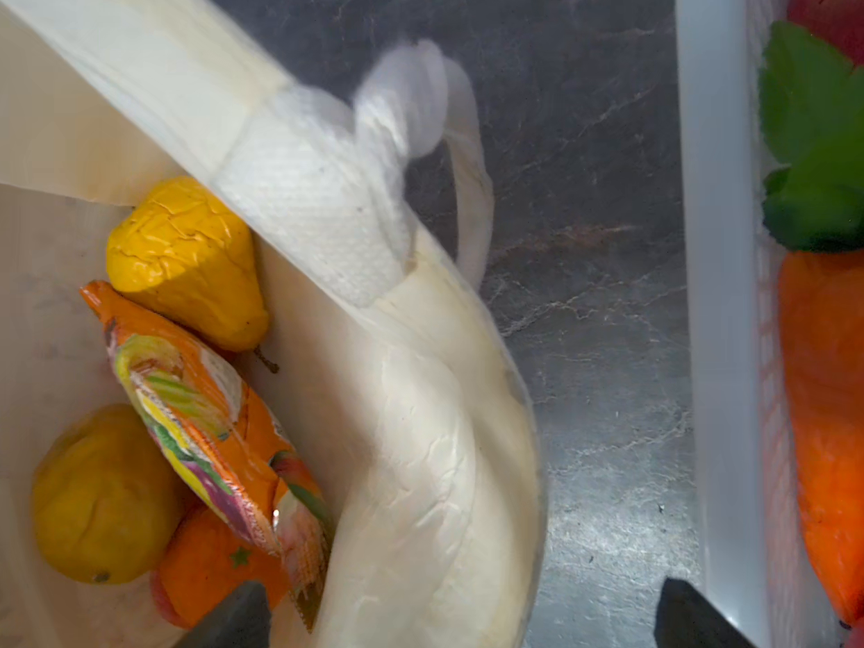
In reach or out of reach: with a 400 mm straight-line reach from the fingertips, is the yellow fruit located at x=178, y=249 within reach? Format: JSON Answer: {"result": true}
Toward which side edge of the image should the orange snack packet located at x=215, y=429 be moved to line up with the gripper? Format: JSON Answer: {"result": "right"}
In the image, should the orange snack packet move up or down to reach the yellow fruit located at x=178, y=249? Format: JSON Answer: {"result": "up"}
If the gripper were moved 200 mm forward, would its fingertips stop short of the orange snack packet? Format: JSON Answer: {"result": false}
